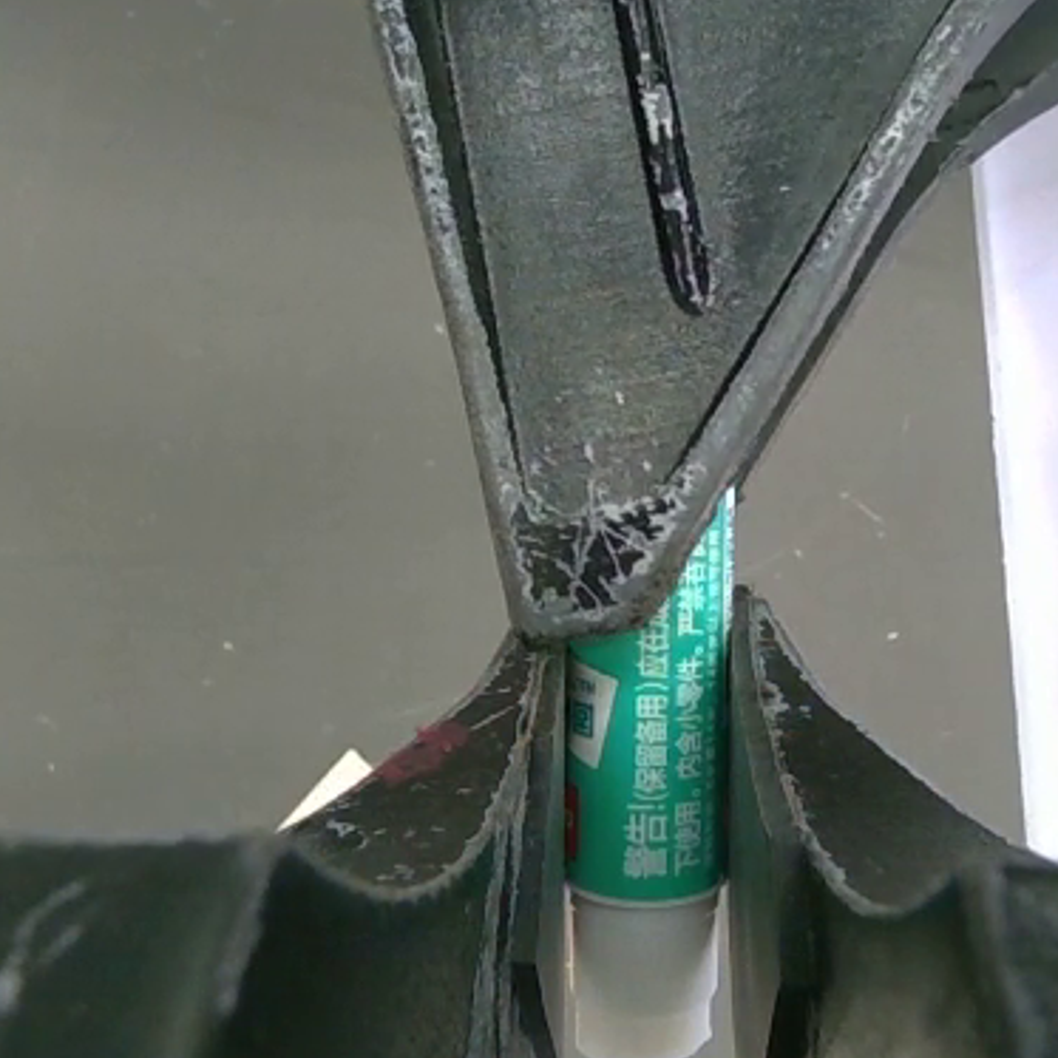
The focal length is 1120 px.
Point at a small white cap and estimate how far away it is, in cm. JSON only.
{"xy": [642, 957], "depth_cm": 12.5}
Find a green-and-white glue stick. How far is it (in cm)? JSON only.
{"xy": [648, 687], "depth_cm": 12.2}
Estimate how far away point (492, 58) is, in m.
0.11
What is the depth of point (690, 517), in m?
0.11
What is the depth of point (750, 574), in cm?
61.7
